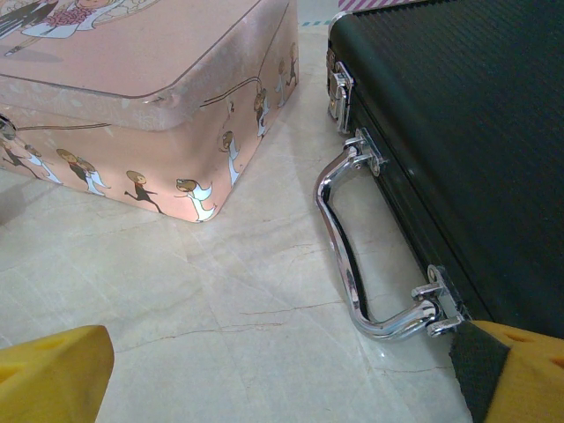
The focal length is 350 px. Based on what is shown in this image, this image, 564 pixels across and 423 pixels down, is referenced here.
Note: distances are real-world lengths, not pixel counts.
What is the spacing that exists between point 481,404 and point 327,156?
17.7cm

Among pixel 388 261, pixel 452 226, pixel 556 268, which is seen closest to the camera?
pixel 556 268

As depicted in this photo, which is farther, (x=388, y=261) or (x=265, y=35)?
(x=265, y=35)

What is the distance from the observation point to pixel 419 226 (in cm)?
14.8

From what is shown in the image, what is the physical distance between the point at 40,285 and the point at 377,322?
179mm

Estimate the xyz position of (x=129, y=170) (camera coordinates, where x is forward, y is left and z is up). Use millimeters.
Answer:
(188, 80, 23)

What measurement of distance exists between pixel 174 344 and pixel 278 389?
0.176 ft

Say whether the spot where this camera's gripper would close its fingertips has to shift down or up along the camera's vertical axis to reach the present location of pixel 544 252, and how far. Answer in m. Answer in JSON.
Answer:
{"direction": "up", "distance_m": 0.023}

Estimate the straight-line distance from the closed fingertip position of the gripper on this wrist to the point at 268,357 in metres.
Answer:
0.071

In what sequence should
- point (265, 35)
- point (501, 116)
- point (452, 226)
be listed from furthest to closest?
point (265, 35) > point (501, 116) > point (452, 226)

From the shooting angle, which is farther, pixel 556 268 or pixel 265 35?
pixel 265 35

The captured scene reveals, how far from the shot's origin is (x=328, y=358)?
155 mm

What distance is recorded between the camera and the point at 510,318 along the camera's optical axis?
103 millimetres

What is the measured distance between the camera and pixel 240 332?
165mm

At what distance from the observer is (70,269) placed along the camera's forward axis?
7.64 inches

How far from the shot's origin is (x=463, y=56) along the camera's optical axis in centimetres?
17.9

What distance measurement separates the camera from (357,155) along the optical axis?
198 mm

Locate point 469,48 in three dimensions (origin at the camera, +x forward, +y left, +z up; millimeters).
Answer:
(184, -103, 88)

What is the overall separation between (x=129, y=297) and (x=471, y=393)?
158 mm

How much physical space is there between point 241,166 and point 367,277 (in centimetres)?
10.9

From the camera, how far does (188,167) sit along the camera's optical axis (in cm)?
17.6

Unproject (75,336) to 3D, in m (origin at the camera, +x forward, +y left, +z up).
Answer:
(0.083, 0.049, -0.030)

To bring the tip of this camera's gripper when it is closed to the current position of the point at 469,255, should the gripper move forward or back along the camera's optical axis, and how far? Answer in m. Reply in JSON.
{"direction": "forward", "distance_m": 0.025}

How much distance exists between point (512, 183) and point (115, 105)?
0.162 meters

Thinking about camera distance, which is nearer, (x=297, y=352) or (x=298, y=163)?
(x=297, y=352)

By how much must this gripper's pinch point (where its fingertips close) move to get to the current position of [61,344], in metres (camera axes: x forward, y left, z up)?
(-0.013, 0.052, 0.005)

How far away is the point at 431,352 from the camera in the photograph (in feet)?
0.501
